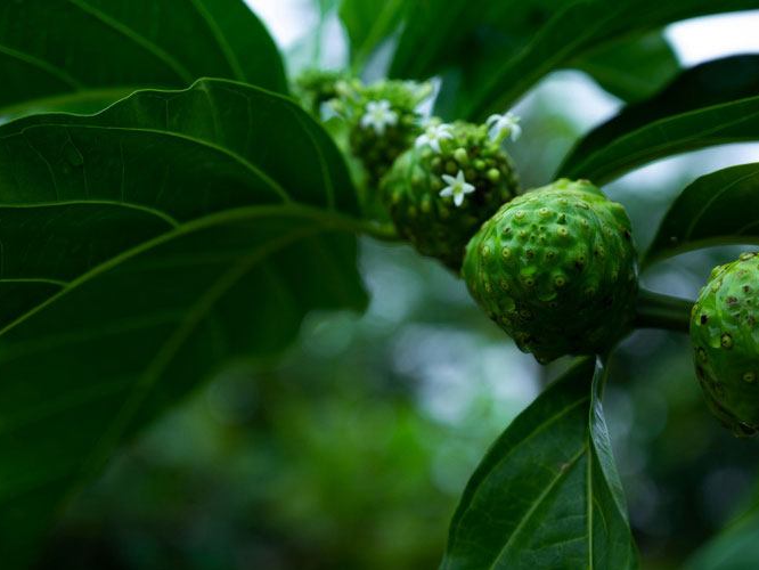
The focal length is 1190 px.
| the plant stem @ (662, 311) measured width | 7 millimeters |
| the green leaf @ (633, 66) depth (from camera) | 380 millimeters |
